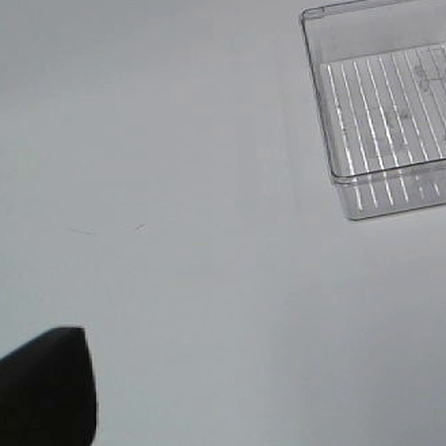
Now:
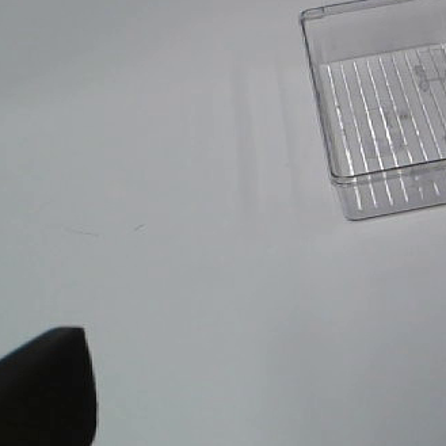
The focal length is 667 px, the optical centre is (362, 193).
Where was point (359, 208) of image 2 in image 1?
[360, 207]
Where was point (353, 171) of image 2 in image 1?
[353, 171]
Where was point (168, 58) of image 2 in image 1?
[169, 58]
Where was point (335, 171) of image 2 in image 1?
[335, 171]
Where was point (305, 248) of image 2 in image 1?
[306, 248]
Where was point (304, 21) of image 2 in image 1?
[304, 20]
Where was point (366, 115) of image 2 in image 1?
[366, 115]
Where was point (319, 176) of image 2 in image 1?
[320, 175]
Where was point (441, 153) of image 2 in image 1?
[441, 153]
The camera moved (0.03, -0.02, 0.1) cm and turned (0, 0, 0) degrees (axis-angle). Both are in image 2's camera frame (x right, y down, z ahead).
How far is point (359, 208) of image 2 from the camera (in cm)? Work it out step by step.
Match in image 1: (360, 207)
Lens distortion: small
With the camera's turn undone = (360, 207) rotated by (0, 0, 0) degrees = (360, 207)
Disparity in x = 360 - 359 = 1 px, too small to triangulate
Estimated depth ≈ 45.4 cm
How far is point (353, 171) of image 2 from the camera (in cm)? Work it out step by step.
Match in image 1: (353, 171)
Lens distortion: small
With the camera's turn undone = (353, 171) rotated by (0, 0, 0) degrees = (353, 171)
Disparity in x = 353 - 353 = 0 px, too small to triangulate
Estimated depth ≈ 48.8 cm
